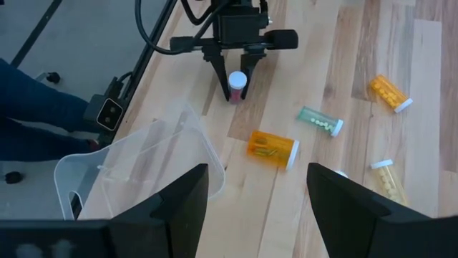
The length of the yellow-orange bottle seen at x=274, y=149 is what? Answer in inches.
Approx. 2.7 inches

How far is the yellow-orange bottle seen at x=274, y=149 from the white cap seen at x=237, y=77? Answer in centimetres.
Approx. 11.6 centimetres

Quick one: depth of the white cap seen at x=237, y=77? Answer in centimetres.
Approx. 34.1 centimetres

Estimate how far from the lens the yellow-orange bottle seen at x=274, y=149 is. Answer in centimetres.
Approx. 33.3 centimetres

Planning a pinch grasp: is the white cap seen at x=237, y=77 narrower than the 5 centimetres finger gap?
Yes

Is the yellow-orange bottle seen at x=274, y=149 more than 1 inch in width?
Yes

